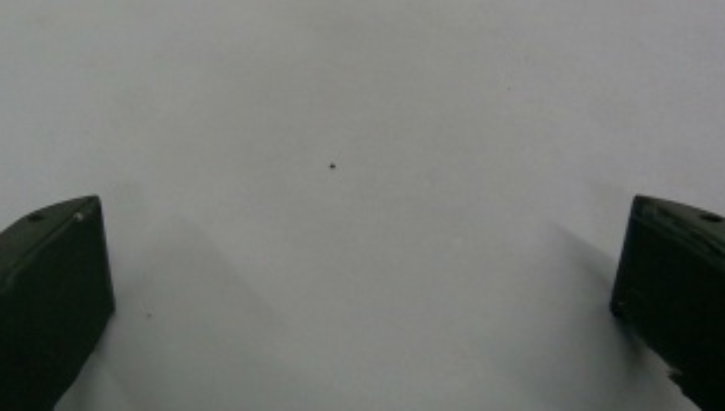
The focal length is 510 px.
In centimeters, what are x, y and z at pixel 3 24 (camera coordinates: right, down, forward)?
(-8.8, -4.5, 11.6)

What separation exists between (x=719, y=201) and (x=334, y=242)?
80mm

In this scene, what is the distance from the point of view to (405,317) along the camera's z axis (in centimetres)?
9.7

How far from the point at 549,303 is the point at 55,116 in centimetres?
11.0

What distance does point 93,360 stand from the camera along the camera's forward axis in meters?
0.089

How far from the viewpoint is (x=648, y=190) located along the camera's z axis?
0.367ft

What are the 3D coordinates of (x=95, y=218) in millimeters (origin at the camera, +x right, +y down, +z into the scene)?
(-42, 2, 77)

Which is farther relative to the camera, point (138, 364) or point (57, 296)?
point (138, 364)

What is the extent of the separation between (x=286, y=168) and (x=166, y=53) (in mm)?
43

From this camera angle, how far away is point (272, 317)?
0.310 feet

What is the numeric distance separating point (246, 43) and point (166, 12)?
0.023m

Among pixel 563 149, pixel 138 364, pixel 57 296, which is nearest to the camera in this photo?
pixel 57 296

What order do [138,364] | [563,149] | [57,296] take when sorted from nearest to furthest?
[57,296] < [138,364] < [563,149]

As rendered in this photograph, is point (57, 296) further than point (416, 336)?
No

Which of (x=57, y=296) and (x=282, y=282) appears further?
(x=282, y=282)

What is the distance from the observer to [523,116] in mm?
117

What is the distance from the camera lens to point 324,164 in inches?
4.25

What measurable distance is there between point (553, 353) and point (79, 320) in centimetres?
8.0

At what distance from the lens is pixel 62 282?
69mm

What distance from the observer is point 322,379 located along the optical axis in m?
0.091

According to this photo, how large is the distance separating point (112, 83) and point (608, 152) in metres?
0.111

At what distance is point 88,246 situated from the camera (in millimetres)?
76

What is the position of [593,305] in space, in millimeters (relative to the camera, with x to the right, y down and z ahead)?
(43, 19, 101)
